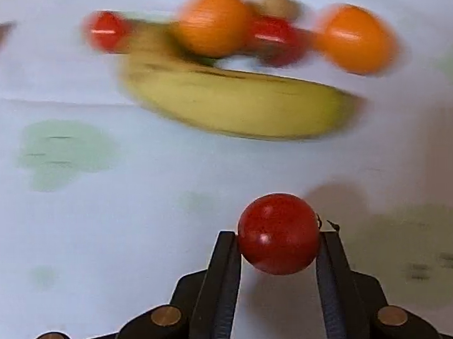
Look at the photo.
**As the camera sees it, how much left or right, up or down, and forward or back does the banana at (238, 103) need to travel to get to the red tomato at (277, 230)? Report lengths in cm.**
right: 1.5 / down: 4.1 / back: 4.5

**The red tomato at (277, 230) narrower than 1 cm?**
nope

